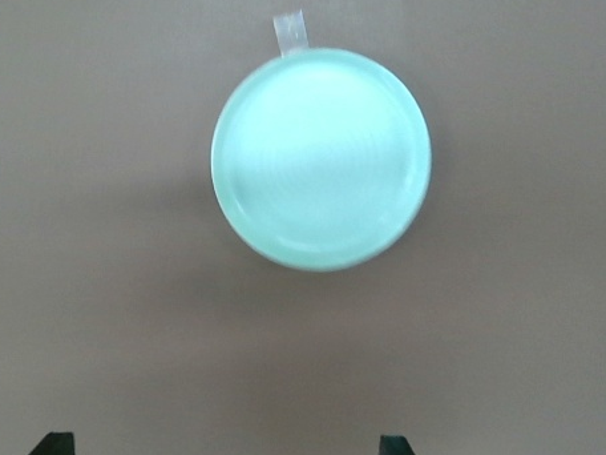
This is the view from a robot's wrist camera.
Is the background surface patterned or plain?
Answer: It's plain, with no printed pattern, just soft shadows and slight shading.
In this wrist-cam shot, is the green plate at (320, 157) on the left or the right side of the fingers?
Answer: right
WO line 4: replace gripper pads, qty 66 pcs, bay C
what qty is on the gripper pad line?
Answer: 66 pcs
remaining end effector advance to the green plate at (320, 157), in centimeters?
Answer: 29.0
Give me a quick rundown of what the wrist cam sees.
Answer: A round, pale mint object that looks like a plate or lid sits on a plain grey-brown surface, with a small translucent tab sticking out at its top edge. Two dark gripper tips poke in at the bottom of the frame. Nothing else is on the surface.
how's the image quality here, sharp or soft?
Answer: It's a bit soft and grainy, with fine detail smoothed out.
